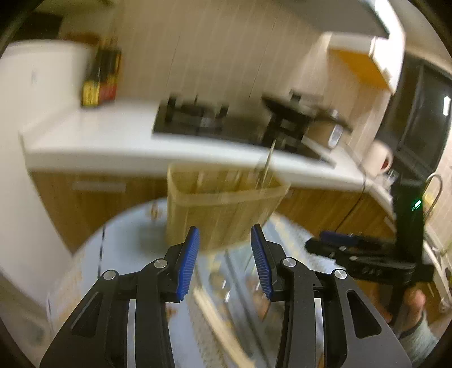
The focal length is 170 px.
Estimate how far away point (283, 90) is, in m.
0.892
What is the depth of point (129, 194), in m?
0.362
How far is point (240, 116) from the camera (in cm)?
82.3
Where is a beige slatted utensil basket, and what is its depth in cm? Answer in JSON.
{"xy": [219, 199], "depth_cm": 21.2}
